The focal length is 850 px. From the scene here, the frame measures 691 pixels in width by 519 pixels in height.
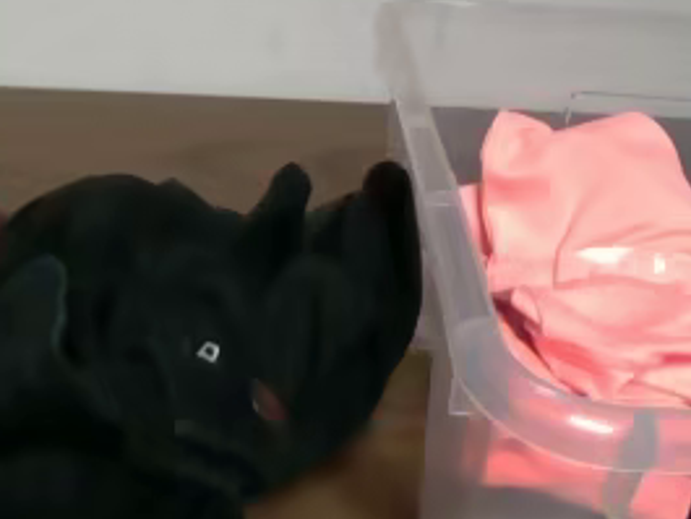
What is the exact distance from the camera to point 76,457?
0.803ft

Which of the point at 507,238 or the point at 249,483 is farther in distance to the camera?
the point at 507,238

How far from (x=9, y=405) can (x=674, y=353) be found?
0.773 ft

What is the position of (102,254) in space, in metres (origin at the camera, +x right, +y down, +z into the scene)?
(-0.096, -0.002, 0.327)

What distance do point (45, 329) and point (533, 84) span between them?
0.851ft

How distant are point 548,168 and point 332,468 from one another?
0.166m

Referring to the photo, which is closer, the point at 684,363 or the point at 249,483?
the point at 249,483

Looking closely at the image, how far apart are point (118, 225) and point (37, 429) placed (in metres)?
0.120

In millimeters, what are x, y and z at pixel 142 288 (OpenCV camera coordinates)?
(-77, 11, 313)

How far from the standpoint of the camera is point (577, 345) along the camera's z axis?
322 millimetres

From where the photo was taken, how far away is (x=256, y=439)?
10.72 inches

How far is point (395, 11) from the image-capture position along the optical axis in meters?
0.363

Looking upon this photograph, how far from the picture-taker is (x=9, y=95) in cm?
57.2

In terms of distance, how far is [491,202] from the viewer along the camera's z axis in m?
0.382

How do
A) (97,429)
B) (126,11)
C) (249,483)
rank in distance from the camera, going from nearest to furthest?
(97,429) < (249,483) < (126,11)

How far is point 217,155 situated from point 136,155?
0.167ft

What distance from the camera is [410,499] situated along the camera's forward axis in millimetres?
314

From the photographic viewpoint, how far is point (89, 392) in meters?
0.237

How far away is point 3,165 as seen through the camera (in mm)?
490

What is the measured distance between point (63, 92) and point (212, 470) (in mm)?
407

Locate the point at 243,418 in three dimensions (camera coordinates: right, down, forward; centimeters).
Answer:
(-3.3, 5.1, 27.2)

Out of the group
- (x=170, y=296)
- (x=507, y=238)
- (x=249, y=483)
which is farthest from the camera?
(x=507, y=238)

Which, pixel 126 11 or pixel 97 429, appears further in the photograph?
pixel 126 11
